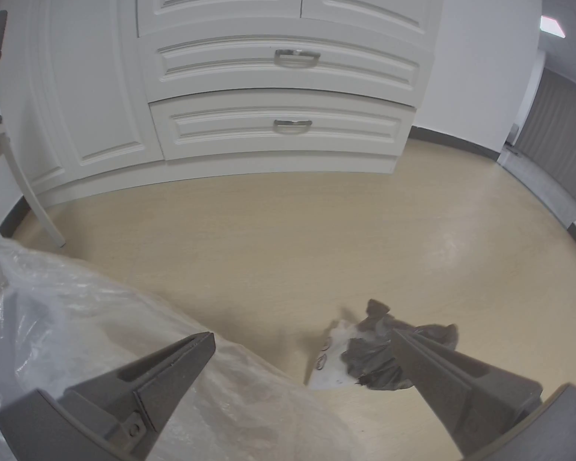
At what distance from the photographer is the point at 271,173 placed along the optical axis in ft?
2.065

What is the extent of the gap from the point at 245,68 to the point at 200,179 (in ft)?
1.198

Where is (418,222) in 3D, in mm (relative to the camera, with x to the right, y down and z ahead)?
(371, -26, 480)

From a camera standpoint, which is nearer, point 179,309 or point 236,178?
point 179,309

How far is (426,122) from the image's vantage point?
3.328 ft

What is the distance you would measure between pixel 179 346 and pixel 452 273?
1.718 feet

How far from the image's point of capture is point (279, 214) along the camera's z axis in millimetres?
484

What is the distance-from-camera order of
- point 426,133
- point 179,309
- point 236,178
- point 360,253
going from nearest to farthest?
point 179,309, point 360,253, point 236,178, point 426,133

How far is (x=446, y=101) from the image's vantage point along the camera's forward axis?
35.14 inches

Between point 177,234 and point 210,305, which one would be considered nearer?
point 210,305

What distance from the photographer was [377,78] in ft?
1.368

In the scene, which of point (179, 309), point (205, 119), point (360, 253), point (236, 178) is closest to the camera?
point (179, 309)

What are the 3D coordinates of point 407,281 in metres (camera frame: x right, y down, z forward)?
(0.244, 0.103, 0.345)

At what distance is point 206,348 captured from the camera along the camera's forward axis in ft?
0.256

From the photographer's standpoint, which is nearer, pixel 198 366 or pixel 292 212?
pixel 198 366

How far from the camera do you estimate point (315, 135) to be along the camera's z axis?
1.784 ft

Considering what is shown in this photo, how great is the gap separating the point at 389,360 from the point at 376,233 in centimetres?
35.9

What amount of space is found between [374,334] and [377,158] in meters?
0.610

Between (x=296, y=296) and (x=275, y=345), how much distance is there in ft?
0.301

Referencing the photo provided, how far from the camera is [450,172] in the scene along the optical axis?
773mm

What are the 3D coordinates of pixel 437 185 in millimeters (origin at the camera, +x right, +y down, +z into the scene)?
(615, -192, 655)

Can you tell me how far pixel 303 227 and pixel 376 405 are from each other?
0.374 meters

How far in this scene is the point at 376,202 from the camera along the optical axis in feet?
1.758
